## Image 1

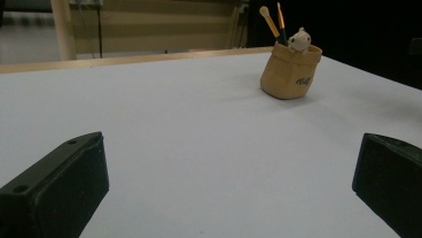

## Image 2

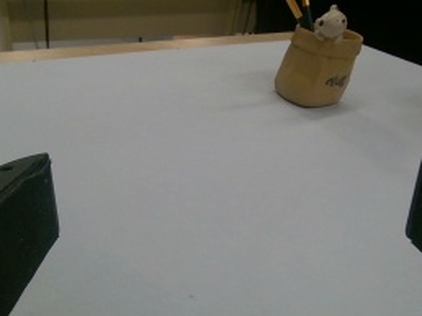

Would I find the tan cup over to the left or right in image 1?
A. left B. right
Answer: B. right
